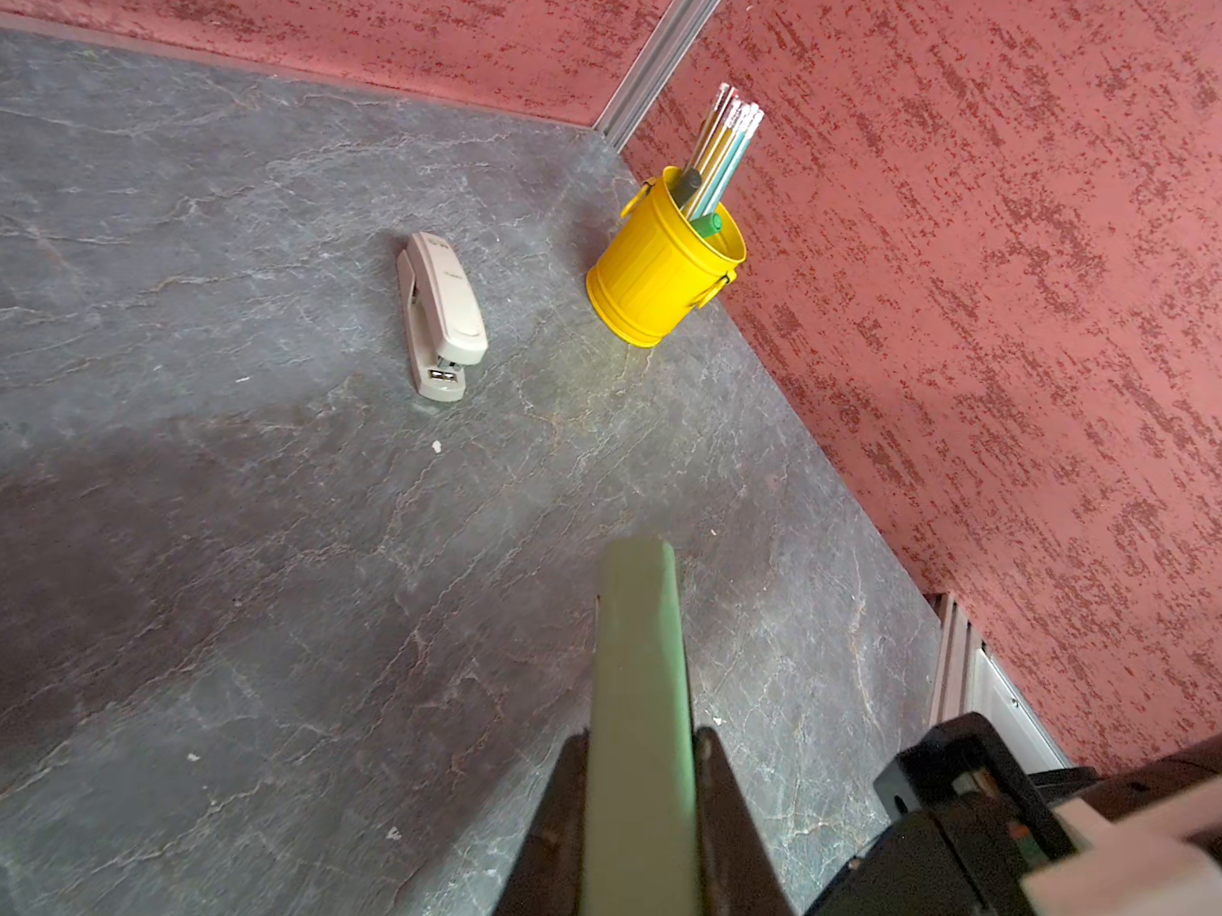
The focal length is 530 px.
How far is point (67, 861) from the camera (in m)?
0.17
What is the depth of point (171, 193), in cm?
28.9
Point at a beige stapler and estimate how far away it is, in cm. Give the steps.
Pixel: (440, 310)
Opposite edges: (428, 233), (457, 400)
Apparent span = √((457 - 428)² + (400 - 233)²) = 169 px
True span ≈ 10.5 cm
Distance from the camera = focal length · true span / apparent span = 530 · 10.5 / 169 = 32.9 cm
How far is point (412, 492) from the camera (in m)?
0.30
